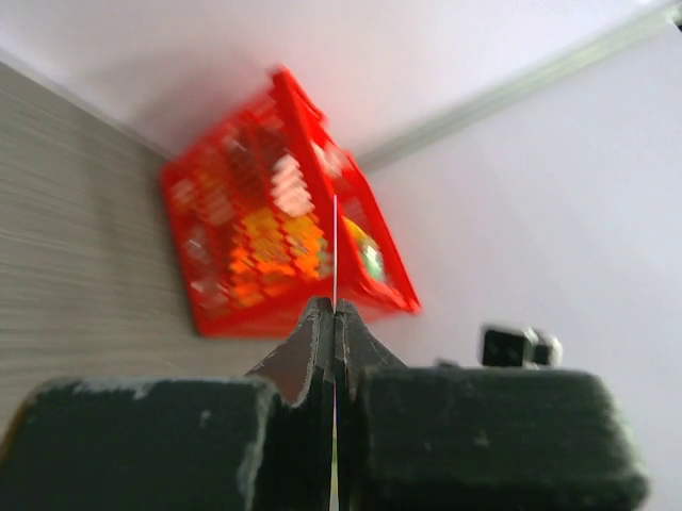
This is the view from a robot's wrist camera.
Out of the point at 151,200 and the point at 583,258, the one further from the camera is the point at 583,258.
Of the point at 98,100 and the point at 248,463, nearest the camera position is the point at 248,463.
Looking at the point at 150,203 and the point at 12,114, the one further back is the point at 150,203.
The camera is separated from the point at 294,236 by 49.4 centimeters.
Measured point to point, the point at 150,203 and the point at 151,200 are 0.7 centimeters apart.
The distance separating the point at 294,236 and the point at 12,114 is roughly 30.6 centimeters.
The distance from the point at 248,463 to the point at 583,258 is 86.5 centimeters.
